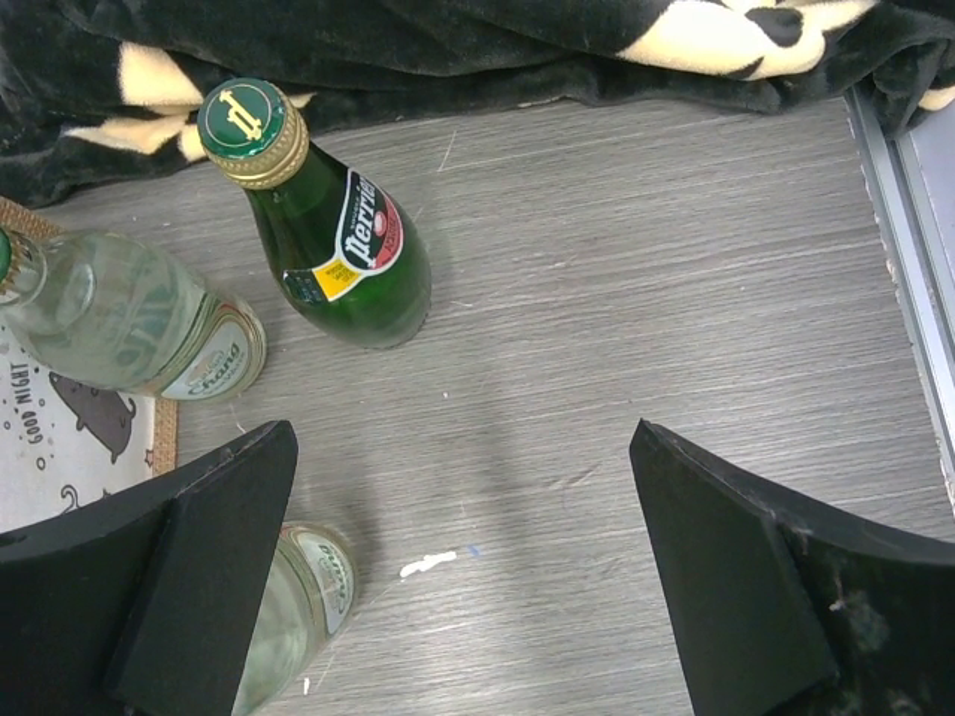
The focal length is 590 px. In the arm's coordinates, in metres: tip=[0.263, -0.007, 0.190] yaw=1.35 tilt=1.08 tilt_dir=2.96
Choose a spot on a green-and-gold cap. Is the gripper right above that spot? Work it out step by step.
Green-and-gold cap: at (254, 133)
Spot straight below the gripper: (488, 462)
Error right in the image ≈ -0.056 m
Error up in the image ≈ 0.080 m
Image right, in the arm's axes = (cos(yaw), sin(yaw)) = (cos(1.35), sin(1.35)) = (0.219, 0.976)
Image up, in the arm's axes = (-sin(yaw), cos(yaw)) = (-0.976, 0.219)
Move = error right · image right + error up · image up = -0.056 · (0.219, 0.976) + 0.080 · (-0.976, 0.219) = (-0.090, -0.037) m
Target = tip + move = (0.263, -0.007) + (-0.090, -0.037) = (0.173, -0.044) m
Length of the move = √((-0.090)² + (-0.037)²) = 0.097 m
Lined up (within 0.02 m)? 0.097 ≥ 0.02, so no
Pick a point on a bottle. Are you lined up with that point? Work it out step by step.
Bottle: at (346, 257)
Spot straight below the gripper: (488, 462)
Error right in the image ≈ -0.048 m
Error up in the image ≈ 0.070 m
Image right, in the arm's axes = (cos(yaw), sin(yaw)) = (cos(1.35), sin(1.35)) = (0.219, 0.976)
Image up, in the arm's axes = (-sin(yaw), cos(yaw)) = (-0.976, 0.219)
Move = error right · image right + error up · image up = -0.048 · (0.219, 0.976) + 0.070 · (-0.976, 0.219) = (-0.079, -0.032) m
Target = tip + move = (0.263, -0.007) + (-0.079, -0.032) = (0.184, -0.039) m
Length of the move = √((-0.079)² + (-0.032)²) = 0.085 m
Lined up (within 0.02 m)? 0.085 ≥ 0.02, so no
